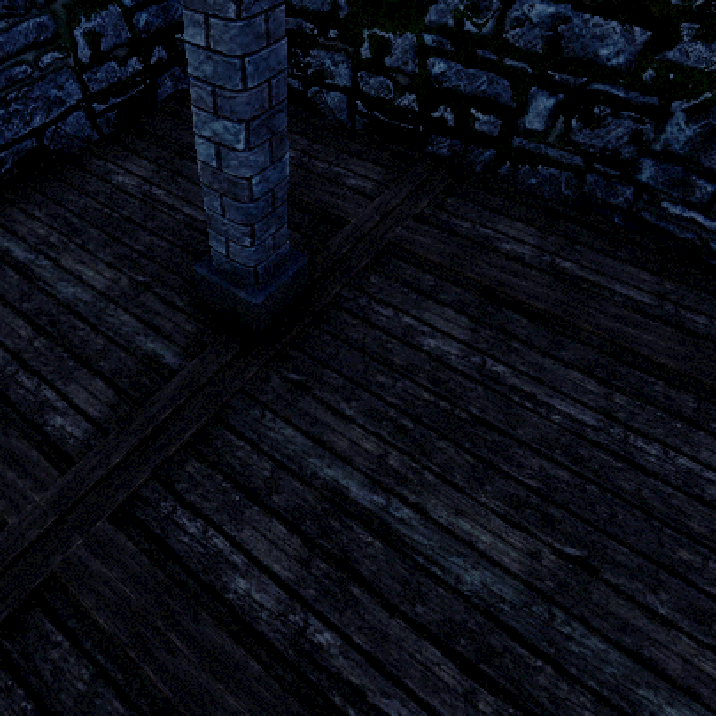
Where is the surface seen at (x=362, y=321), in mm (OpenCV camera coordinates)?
(9, -257, 3758)

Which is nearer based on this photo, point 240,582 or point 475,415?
point 240,582

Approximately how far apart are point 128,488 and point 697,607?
2.65 metres

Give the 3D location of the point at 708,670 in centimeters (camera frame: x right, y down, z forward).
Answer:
(139, 124, 273)

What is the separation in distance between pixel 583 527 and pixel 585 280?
1.84 m

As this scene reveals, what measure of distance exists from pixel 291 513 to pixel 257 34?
225cm

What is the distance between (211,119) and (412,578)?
2345mm

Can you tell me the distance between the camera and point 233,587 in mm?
2671

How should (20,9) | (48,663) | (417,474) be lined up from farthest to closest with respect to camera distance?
(20,9), (417,474), (48,663)

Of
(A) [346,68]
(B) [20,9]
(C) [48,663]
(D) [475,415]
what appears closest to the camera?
(C) [48,663]

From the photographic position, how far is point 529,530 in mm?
3017

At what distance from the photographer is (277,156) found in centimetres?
283

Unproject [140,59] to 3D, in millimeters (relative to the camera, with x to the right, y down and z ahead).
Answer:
(-2064, -2849, 4855)

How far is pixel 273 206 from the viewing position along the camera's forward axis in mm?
3044

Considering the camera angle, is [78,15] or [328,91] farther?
[328,91]

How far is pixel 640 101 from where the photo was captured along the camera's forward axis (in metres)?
3.98

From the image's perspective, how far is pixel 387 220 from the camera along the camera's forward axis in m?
4.40

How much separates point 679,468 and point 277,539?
83.4 inches

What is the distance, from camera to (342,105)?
5.21m

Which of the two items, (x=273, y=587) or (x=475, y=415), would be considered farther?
(x=475, y=415)

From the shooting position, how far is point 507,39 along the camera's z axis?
4099 millimetres

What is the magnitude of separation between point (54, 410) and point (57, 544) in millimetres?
797

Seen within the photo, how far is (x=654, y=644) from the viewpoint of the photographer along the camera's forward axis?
2768 mm
